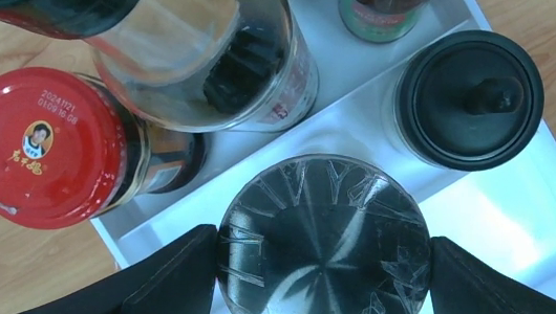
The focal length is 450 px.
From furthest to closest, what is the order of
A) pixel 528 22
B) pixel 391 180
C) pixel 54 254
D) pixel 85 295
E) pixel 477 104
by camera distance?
1. pixel 54 254
2. pixel 528 22
3. pixel 477 104
4. pixel 391 180
5. pixel 85 295

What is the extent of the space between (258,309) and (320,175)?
0.156 feet

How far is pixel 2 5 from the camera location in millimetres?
69

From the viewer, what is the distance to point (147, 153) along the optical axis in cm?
21.8

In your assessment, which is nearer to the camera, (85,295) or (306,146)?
(85,295)

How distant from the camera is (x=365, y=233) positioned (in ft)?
0.45

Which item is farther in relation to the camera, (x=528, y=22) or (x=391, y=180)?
(x=528, y=22)

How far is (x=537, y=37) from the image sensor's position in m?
0.29

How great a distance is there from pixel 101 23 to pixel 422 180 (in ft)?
0.84

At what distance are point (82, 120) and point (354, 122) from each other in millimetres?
175

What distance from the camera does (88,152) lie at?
18.7 cm

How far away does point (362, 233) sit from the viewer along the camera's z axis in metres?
0.14

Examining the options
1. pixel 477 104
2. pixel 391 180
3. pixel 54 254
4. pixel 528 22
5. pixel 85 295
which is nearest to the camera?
pixel 85 295

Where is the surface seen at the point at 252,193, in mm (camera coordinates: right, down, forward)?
(-7, 11, 140)

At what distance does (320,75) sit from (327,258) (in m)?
0.19

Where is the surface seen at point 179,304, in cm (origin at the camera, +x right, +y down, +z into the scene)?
(-2.4, 3.6, 11.2)

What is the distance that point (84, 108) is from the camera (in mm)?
187

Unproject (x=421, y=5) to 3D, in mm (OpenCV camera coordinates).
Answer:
(70, -73, 218)

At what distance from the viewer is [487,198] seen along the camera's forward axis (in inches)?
11.65

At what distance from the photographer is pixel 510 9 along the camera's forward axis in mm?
290

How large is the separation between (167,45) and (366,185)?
67mm

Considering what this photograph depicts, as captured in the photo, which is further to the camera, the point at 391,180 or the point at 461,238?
the point at 461,238

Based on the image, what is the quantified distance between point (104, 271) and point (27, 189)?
0.553 feet
